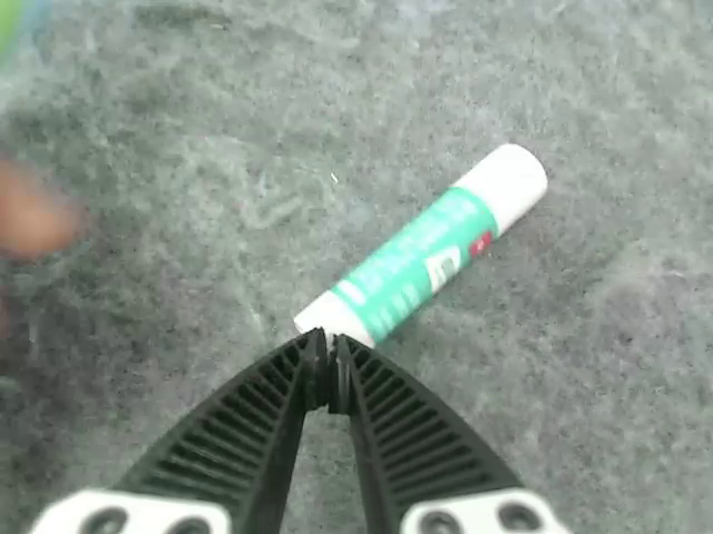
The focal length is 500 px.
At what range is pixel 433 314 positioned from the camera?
146mm

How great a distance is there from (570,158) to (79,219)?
0.147 meters

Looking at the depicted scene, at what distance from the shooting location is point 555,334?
151mm

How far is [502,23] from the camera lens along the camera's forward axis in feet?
0.544

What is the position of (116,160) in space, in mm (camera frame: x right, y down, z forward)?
(-65, -28, 139)

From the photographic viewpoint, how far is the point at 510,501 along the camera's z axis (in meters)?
0.075

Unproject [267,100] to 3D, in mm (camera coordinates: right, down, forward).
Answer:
(-25, -48, 149)

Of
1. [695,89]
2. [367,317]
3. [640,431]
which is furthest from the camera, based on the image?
[695,89]

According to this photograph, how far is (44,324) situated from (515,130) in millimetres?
146

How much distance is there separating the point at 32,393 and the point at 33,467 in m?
0.018

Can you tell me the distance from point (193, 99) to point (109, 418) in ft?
0.294

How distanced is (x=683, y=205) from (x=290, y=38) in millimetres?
137

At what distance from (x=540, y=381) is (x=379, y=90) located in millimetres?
99

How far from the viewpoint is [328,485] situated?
134 mm

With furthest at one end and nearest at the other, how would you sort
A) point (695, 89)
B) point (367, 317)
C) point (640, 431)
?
point (695, 89)
point (640, 431)
point (367, 317)

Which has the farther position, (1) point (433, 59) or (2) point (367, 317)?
(1) point (433, 59)

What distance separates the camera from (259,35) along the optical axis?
15.2cm

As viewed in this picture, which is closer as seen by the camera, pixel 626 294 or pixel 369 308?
pixel 369 308

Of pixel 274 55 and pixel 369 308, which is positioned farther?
pixel 274 55

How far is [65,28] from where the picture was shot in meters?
0.142

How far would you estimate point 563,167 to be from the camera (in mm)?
161

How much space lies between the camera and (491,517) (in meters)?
0.072

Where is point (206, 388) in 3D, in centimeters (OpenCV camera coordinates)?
(-3.8, 3.4, 13.4)
